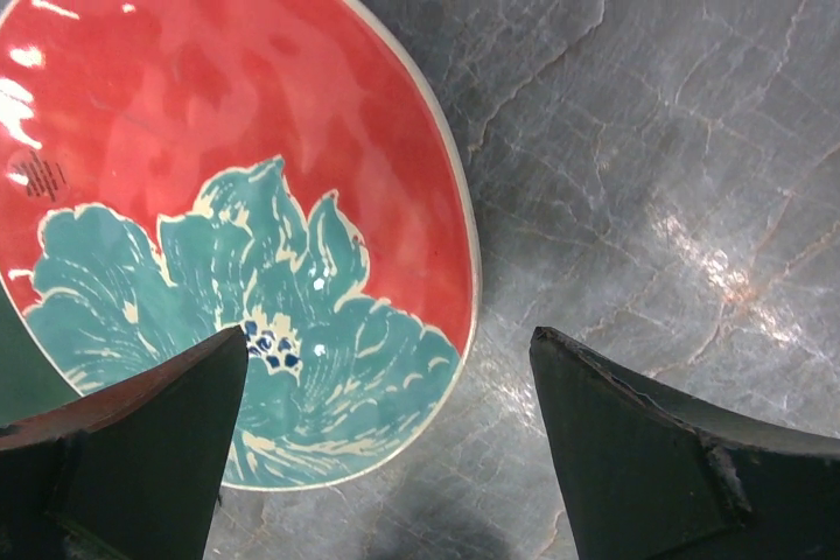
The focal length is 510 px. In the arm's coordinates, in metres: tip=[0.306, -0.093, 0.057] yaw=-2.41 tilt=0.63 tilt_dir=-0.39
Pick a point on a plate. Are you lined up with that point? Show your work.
Plate: at (222, 187)
Where the gripper would land if lowered vertically: (415, 301)
Offset right in the picture: about -0.080 m
Offset up in the picture: about 0.037 m
Picture right, in the arm's axes = (cos(yaw), sin(yaw)) = (cos(-2.41), sin(-2.41)) = (-0.744, -0.668)
Picture up, in the arm's axes = (-sin(yaw), cos(yaw)) = (0.668, -0.744)
Move = offset right * picture right + offset up * picture up = -0.080 * (-0.744, -0.668) + 0.037 * (0.668, -0.744) = (0.084, 0.026) m
Goal = tip + move = (0.306, -0.093) + (0.084, 0.026) = (0.390, -0.067) m
Length of the move = sqrt(0.084^2 + 0.026^2) = 0.088 m
Lined up (within 0.02 m)? 0.088 >= 0.02, so no
